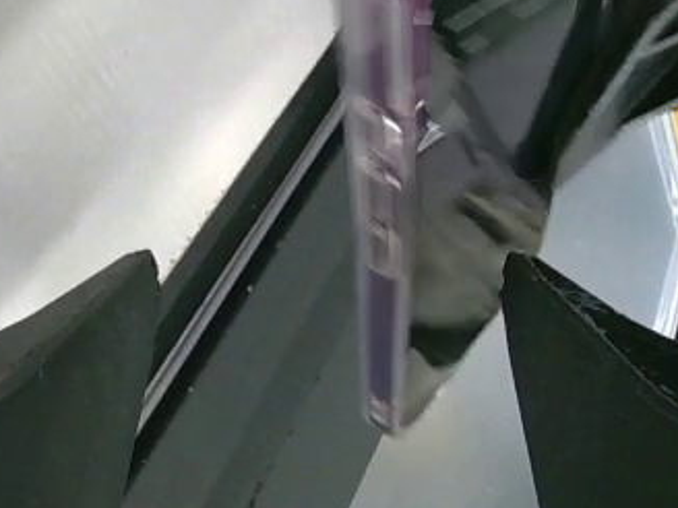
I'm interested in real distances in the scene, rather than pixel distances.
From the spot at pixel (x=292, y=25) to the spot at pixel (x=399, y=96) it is 0.256 m.
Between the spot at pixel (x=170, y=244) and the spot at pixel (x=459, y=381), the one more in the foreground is the spot at pixel (x=170, y=244).
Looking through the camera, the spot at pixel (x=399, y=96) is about 0.110 m away.
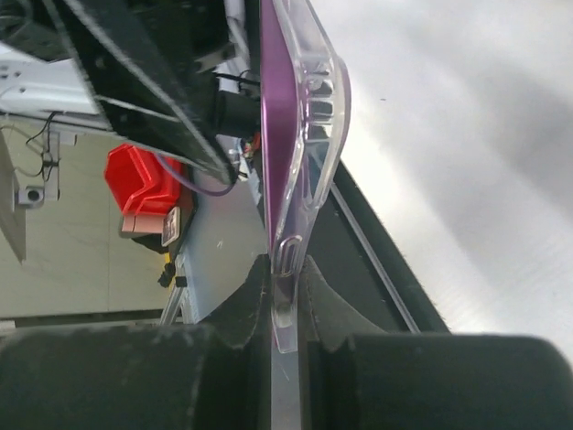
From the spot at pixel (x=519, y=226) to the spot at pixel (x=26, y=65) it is 0.509 m.
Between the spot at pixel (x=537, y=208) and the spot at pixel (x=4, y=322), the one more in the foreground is the spot at pixel (x=537, y=208).
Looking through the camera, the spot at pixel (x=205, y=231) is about 0.741 m away.
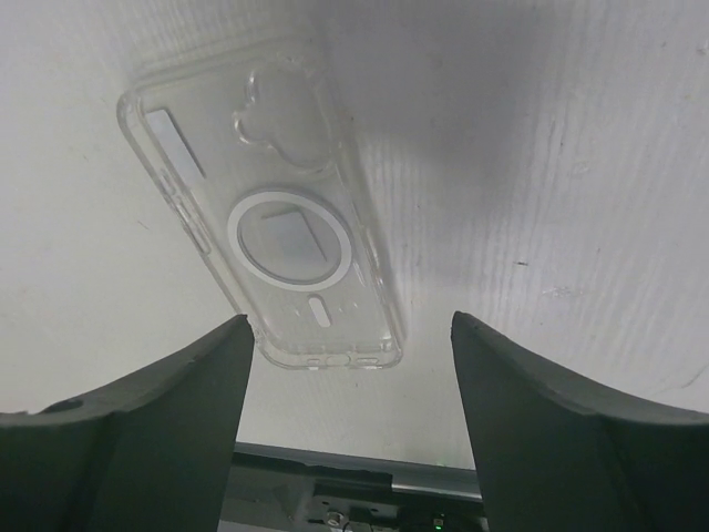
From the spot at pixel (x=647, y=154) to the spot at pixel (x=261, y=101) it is 0.125 m.
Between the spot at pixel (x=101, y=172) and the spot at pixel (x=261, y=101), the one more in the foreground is the spot at pixel (x=261, y=101).
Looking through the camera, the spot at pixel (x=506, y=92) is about 0.130 m away.
